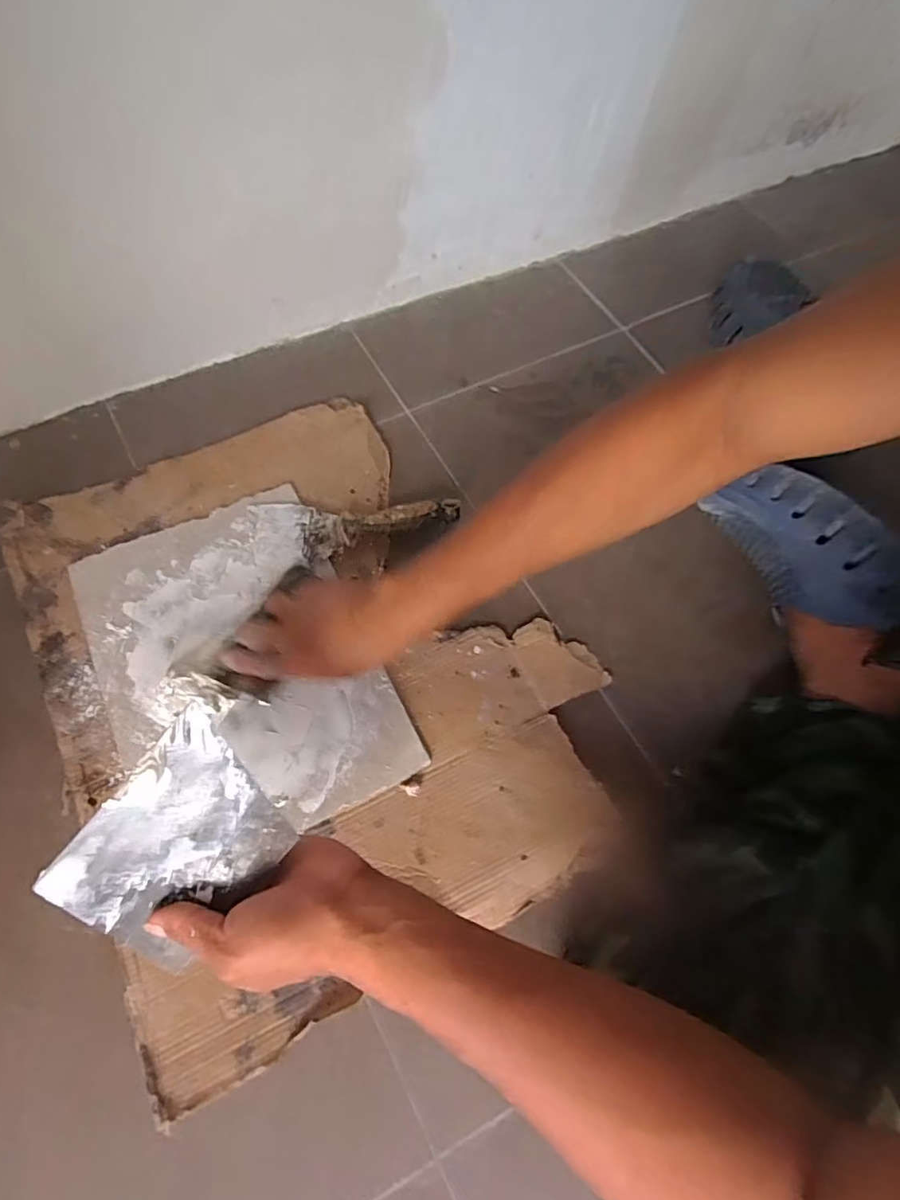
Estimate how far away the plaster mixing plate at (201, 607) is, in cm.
52.7
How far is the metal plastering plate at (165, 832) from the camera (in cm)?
33.2
